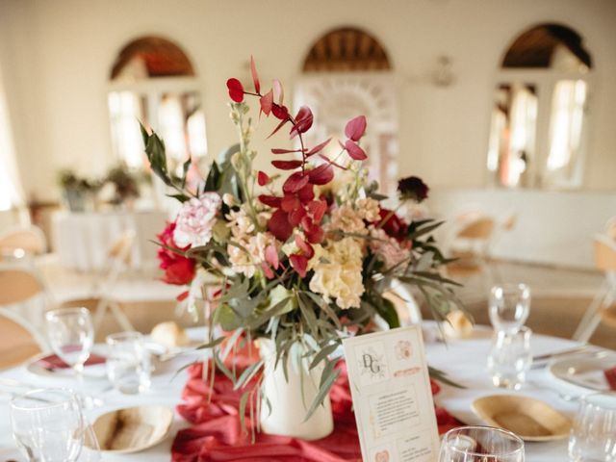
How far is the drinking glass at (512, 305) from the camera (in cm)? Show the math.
Edges: (509, 283), (509, 334)
Real size ≈ 14.1 cm
Size in the image = 334 - 283 = 51 px
Focal length ≈ 480 px
Distance = focal length · real size / size in the image = 480 · 14.1 / 51 = 132.7 cm
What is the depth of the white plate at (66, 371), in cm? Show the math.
Edges: (26, 367), (106, 367)
Real size ≈ 21.1 cm
Size in the image = 106 - 26 = 80 px
Distance = focal length · real size / size in the image = 480 · 21.1 / 80 = 126.6 cm
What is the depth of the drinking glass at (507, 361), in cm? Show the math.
Edges: (520, 328), (520, 388)
Real size ≈ 14.9 cm
Size in the image = 388 - 328 = 60 px
Distance = focal length · real size / size in the image = 480 · 14.9 / 60 = 119.2 cm
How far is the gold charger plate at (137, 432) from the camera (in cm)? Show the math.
Edges: (91, 427), (173, 418)
Real size ≈ 16.6 cm
Size in the image = √((173 - 91)² + (427 - 418)²) = 82 px
Distance = focal length · real size / size in the image = 480 · 16.6 / 82 = 97.2 cm
